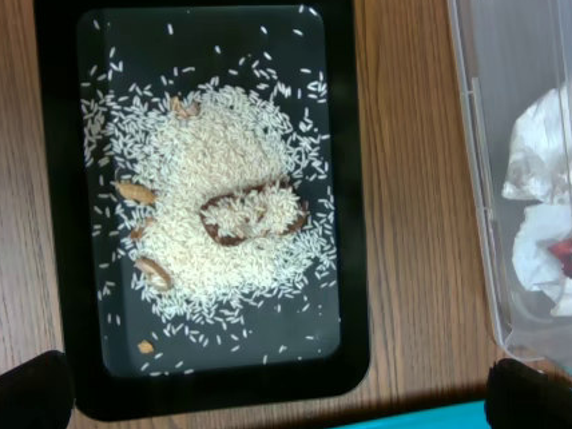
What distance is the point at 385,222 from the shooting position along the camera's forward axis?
31.6cm

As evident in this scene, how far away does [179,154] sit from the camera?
29.3 centimetres

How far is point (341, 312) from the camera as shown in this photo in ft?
1.025

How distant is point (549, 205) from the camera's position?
288 millimetres

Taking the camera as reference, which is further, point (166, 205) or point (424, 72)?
point (424, 72)

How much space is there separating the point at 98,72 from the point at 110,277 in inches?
5.35

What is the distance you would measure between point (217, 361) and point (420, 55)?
0.263 m

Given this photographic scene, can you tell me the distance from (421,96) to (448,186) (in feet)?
0.225

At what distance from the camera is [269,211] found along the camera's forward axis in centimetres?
29.5

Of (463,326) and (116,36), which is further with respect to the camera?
(463,326)

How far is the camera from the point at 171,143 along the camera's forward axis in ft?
0.959

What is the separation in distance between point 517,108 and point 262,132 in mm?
180

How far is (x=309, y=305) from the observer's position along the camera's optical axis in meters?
0.309

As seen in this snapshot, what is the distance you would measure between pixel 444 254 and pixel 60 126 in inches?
11.10

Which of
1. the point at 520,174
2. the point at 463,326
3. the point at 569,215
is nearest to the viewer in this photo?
the point at 569,215

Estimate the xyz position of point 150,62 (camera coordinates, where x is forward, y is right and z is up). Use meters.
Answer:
(0.290, -0.091, 0.101)

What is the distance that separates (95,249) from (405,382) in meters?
0.242

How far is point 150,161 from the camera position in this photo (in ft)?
0.954

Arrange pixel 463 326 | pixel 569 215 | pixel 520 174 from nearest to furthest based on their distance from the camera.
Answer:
pixel 569 215 → pixel 520 174 → pixel 463 326

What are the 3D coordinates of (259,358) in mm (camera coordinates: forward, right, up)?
(306, -19, -103)

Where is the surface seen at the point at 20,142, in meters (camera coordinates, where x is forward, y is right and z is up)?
(0.282, -0.174, 0.047)

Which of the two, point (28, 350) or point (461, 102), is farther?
point (461, 102)

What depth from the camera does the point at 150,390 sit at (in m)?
0.294
